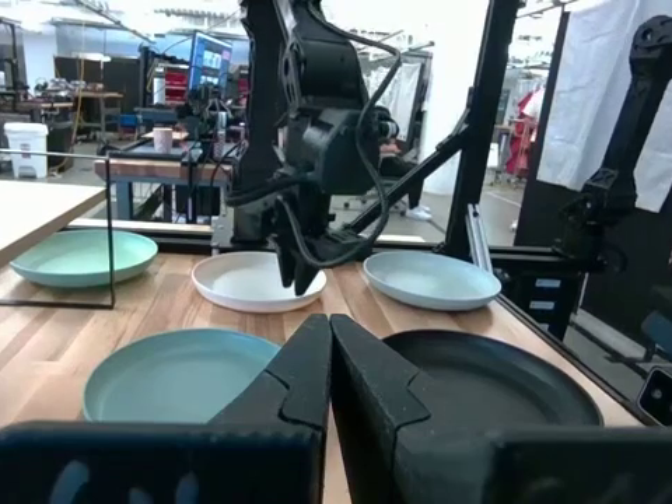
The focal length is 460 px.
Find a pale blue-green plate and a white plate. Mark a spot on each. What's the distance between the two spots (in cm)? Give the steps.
Pale blue-green plate: at (171, 378), depth ≈ 42.1 cm
White plate: at (430, 280), depth ≈ 71.2 cm
Difference across the image ≈ 33.8 cm
Depth difference = 71.2 − 42.1 = 29.1 cm
Straight-line distance = √(difference across the image² + depth difference²) = √(33.8² + 29.1²) = 44.6 cm
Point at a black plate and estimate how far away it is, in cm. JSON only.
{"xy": [501, 389], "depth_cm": 43.3}
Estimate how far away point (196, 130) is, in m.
1.988
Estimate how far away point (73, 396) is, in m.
0.389
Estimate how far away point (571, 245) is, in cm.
85.3
